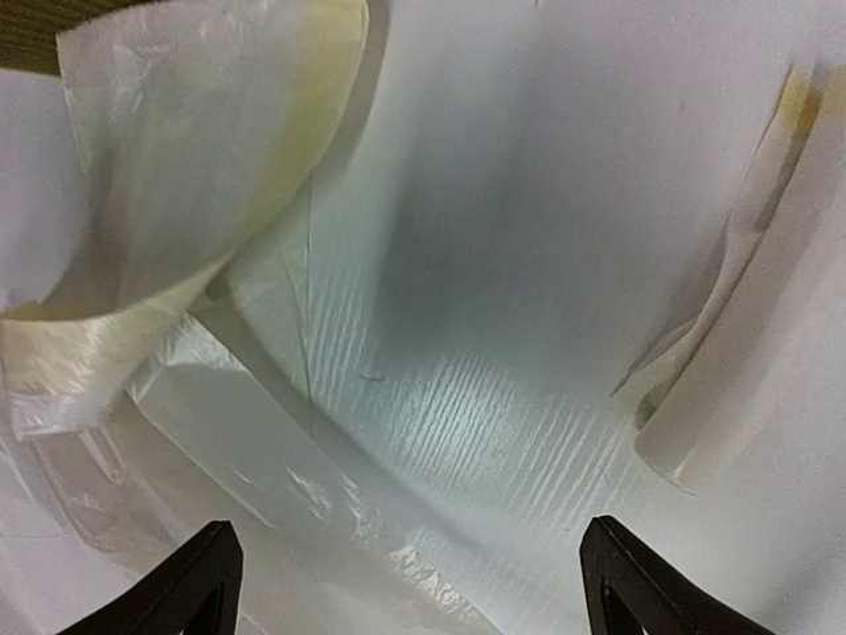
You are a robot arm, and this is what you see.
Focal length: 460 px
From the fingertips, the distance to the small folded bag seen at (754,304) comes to 6.0in.
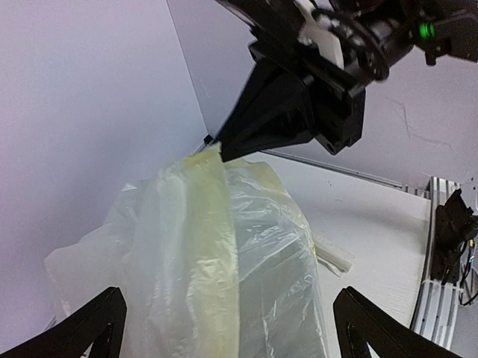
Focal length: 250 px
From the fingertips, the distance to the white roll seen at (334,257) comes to 17.6in.
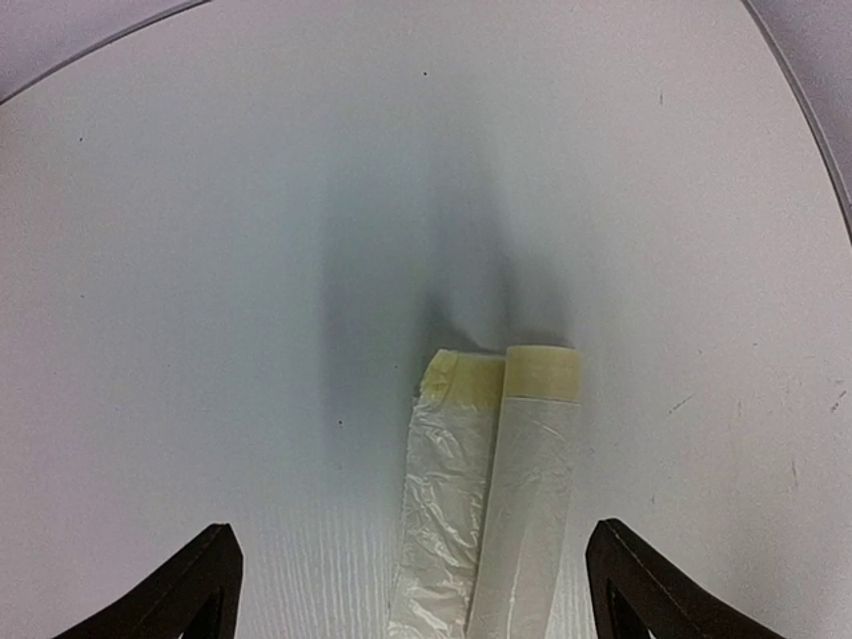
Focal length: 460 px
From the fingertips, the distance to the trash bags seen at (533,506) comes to 4.6in.
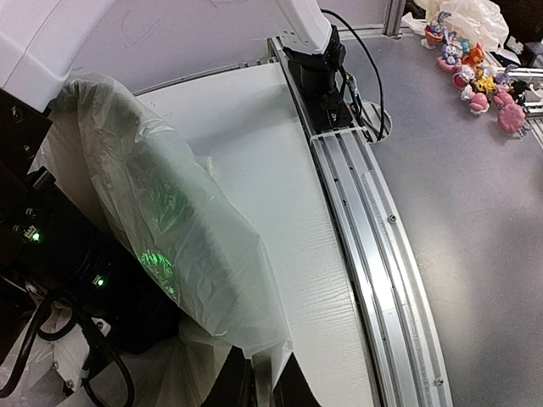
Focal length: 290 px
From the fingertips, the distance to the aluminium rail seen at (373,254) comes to 12.7in.
